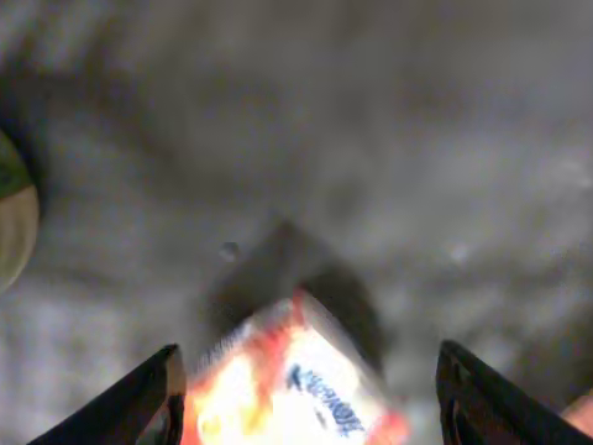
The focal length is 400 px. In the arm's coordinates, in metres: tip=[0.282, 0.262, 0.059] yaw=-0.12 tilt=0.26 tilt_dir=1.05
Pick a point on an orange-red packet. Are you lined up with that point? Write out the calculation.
Orange-red packet: pixel (287, 396)
Spot straight below the gripper: (303, 324)
Offset right in the picture ≈ -0.005 m
Offset up in the picture ≈ -0.020 m
Picture right, in the arm's axes = (cos(yaw), sin(yaw)) = (cos(-0.12), sin(-0.12)) = (0.993, -0.120)
Picture up, in the arm's axes = (-sin(yaw), cos(yaw)) = (0.120, 0.993)
Move = offset right * picture right + offset up * picture up = -0.005 * (0.993, -0.120) + (-0.020) * (0.120, 0.993) = (-0.007, -0.019) m
New position = tip + move = (0.282, 0.262) + (-0.007, -0.019) = (0.275, 0.243) m
Length of the move = sqrt((-0.007)^2 + (-0.019)^2) = 0.02025 m
Lined up (within 0.02 m)? 0.02025 >= 0.02, so no
